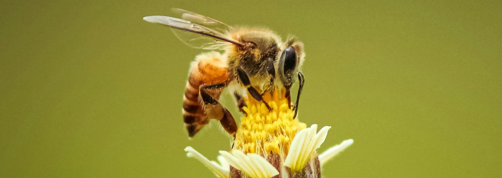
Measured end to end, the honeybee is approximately 11 mm.
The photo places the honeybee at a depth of 37 mm.
